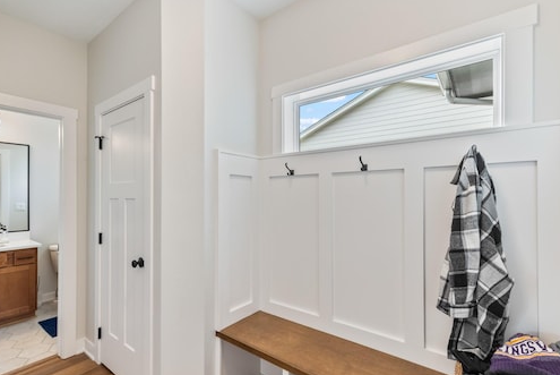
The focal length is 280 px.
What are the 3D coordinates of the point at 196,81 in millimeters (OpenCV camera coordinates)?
(-518, -639, 1695)

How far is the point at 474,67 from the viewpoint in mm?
1527

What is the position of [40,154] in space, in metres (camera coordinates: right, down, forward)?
(-3.02, -0.41, 3.26)

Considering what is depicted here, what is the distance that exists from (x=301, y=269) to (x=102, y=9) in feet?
7.63

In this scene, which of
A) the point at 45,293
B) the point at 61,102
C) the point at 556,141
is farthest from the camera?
the point at 45,293

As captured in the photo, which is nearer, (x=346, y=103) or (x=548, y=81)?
(x=548, y=81)

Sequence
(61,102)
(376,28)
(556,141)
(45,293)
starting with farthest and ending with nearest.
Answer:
(45,293), (61,102), (376,28), (556,141)

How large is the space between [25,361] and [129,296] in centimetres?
123

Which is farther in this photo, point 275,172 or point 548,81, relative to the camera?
point 275,172

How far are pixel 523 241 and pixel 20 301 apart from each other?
4.14m

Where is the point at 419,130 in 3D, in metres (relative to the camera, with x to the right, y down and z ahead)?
(0.75, -0.30, 1.64)

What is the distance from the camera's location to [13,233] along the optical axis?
9.77ft

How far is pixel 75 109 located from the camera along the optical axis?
226 centimetres

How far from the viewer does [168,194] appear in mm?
1610

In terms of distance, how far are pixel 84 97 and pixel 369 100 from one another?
2.33 metres

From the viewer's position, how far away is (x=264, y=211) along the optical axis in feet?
6.63

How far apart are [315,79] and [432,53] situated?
64 centimetres

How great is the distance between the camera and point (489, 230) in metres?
1.21

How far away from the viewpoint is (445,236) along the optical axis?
140 centimetres

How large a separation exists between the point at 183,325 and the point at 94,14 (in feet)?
7.55

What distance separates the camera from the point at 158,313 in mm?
1569

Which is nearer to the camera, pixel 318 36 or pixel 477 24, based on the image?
pixel 477 24

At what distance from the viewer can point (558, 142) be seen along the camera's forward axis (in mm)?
1220
